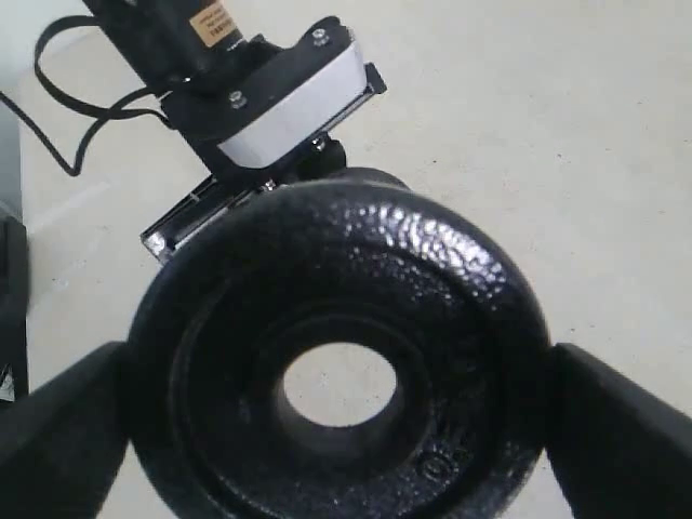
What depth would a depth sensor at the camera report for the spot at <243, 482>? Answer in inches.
4.3 inches.
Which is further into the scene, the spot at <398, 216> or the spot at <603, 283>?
The spot at <603, 283>.
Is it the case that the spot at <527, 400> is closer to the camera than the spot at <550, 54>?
Yep.
